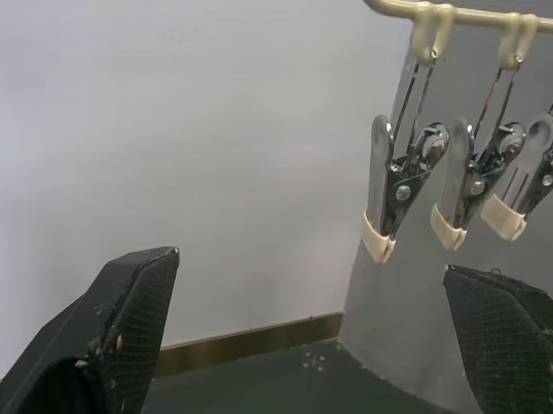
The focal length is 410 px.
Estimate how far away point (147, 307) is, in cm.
8.0
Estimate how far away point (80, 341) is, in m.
0.063
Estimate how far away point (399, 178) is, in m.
0.190
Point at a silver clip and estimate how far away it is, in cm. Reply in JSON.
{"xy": [398, 179], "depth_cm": 19.0}
